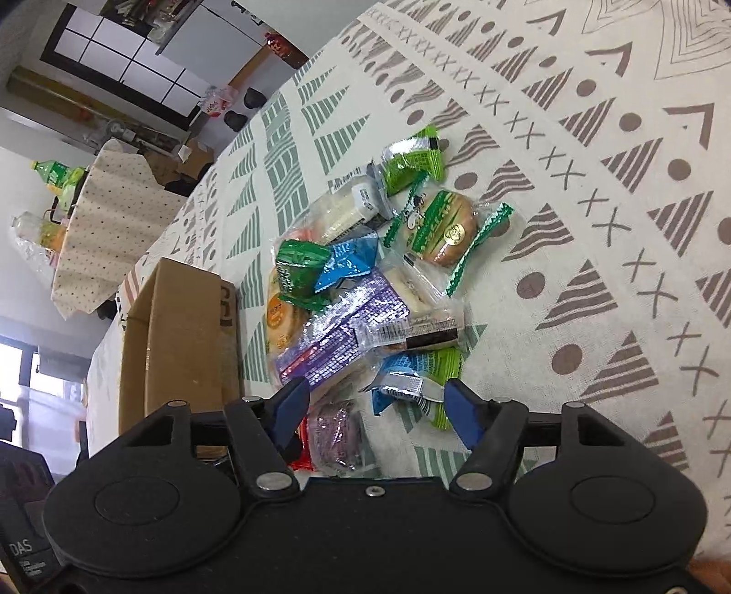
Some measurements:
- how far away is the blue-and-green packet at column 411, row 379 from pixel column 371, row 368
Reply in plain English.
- About 52 millimetres apart.
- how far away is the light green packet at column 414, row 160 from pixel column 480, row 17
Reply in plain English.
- About 205 millimetres apart.
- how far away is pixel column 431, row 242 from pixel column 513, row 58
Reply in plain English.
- About 188 millimetres apart.
